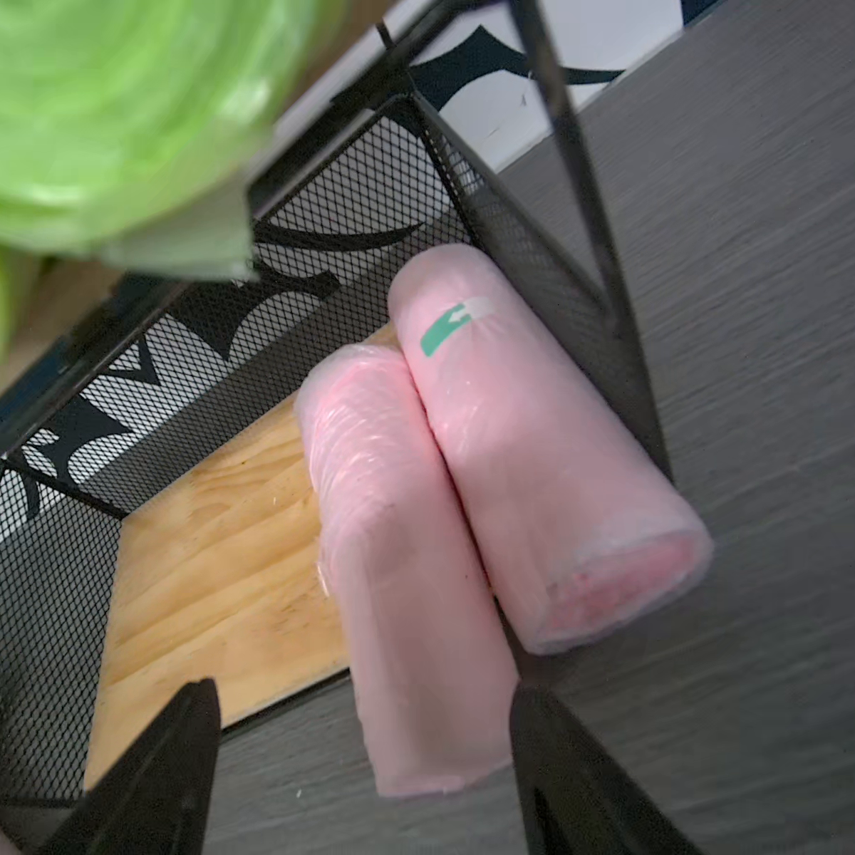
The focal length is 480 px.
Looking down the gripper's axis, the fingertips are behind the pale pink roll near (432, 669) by 2.1 centimetres.
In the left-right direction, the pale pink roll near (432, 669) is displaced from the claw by 1.5 centimetres right.
